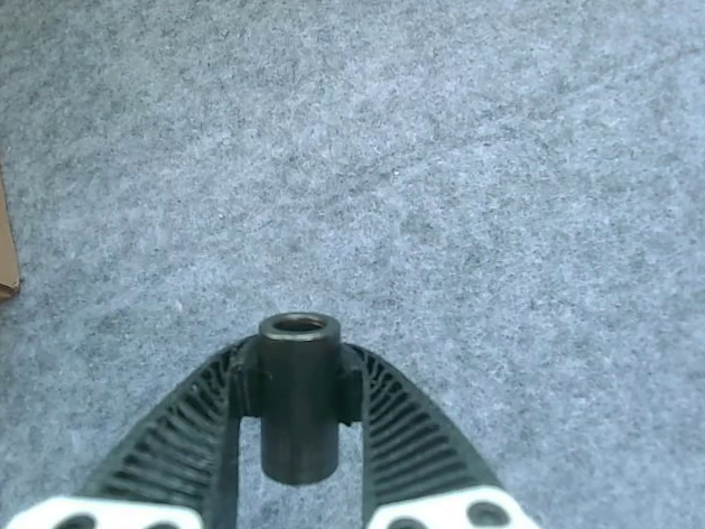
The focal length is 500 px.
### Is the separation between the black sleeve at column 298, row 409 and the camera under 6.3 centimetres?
no

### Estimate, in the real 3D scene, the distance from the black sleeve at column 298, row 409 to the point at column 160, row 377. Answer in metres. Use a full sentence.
Going straight from the black sleeve at column 298, row 409 to the point at column 160, row 377 covers 0.082 metres.

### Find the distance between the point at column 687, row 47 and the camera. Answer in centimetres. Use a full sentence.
Along the camera's viewing axis, the point at column 687, row 47 is 17.7 centimetres out.

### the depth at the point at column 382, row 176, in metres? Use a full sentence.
The depth of the point at column 382, row 176 is 0.183 metres.

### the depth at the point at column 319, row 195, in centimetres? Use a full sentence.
The camera sees the point at column 319, row 195 at a depth of 18.6 centimetres.

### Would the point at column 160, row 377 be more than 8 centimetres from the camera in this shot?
yes

